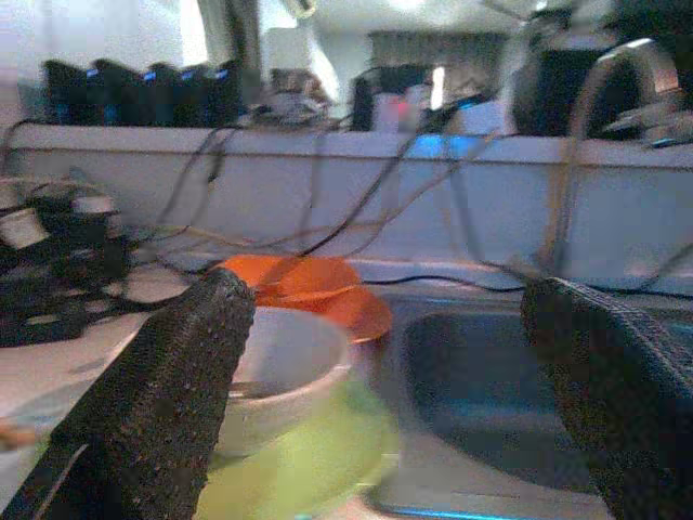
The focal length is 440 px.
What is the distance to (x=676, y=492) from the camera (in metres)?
0.058

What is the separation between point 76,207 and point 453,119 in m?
0.565

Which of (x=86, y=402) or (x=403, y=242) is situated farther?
(x=403, y=242)

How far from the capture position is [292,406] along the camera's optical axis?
257 millimetres

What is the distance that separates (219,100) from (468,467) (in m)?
0.643

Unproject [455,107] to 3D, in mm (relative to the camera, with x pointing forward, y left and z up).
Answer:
(626, -152, 216)

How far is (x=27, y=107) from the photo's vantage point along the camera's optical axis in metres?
0.756

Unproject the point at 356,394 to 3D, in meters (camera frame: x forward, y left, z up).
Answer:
(0.357, -0.006, -0.112)

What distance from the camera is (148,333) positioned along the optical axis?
0.072 metres

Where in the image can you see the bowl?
(284,367)

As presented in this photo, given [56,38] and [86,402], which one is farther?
[56,38]

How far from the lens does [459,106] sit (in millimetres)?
620

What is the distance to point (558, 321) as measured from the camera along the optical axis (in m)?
0.088

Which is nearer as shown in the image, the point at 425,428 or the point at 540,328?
the point at 540,328

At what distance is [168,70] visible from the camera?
71.9cm

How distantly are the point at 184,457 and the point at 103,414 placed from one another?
0.017m

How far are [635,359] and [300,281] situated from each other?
53.2cm

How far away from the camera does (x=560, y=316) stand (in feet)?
0.285
